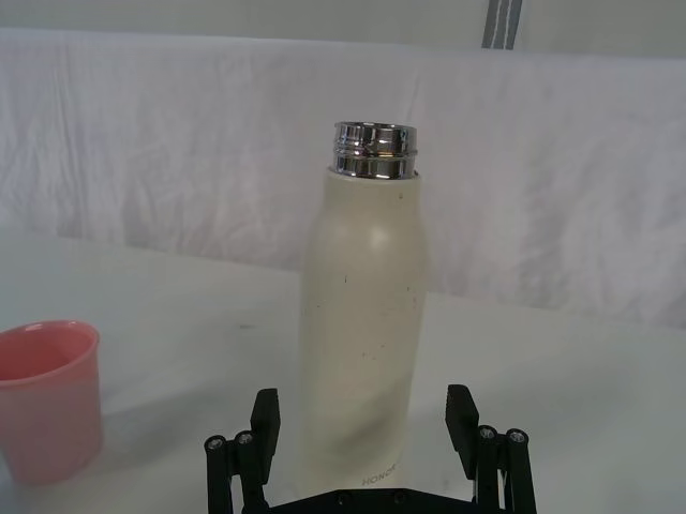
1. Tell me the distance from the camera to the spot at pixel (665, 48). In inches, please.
25.8 inches
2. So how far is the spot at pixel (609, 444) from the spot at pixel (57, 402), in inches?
15.3 inches
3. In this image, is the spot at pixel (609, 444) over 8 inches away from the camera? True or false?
true
